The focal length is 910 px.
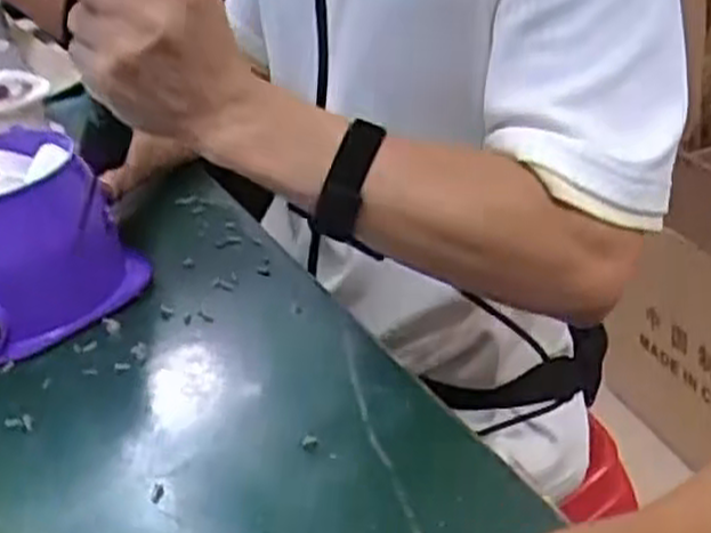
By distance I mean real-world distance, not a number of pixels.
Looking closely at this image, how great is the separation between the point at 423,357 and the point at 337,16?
0.831 ft

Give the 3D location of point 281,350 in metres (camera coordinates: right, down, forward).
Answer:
(-0.043, 0.049, 0.534)

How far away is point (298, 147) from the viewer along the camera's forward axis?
1.598 feet

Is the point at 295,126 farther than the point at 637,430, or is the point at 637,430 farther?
the point at 637,430

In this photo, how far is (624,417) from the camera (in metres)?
1.39

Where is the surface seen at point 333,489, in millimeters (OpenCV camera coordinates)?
(-10, 105, 430)

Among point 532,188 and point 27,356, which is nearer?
point 532,188

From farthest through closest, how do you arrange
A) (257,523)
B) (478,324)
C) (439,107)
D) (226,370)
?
(439,107) → (478,324) → (226,370) → (257,523)

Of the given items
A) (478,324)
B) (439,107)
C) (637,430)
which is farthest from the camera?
(637,430)

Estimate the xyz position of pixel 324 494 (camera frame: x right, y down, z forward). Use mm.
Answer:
(-14, 107, 429)

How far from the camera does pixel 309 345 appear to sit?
533mm

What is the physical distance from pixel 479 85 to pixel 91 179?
0.30 meters

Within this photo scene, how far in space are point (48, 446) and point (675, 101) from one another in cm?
38.6

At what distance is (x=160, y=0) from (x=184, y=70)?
0.04 metres

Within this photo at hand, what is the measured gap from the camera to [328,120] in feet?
1.60

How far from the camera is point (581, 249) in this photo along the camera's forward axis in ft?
1.62

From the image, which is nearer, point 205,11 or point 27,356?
point 205,11

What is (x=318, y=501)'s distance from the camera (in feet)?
1.40

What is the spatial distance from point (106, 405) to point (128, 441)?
4.0 centimetres

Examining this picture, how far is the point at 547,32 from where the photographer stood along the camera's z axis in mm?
478

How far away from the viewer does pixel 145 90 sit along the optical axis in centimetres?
47.4

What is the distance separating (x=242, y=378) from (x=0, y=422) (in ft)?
0.44

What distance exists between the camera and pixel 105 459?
47.1 centimetres
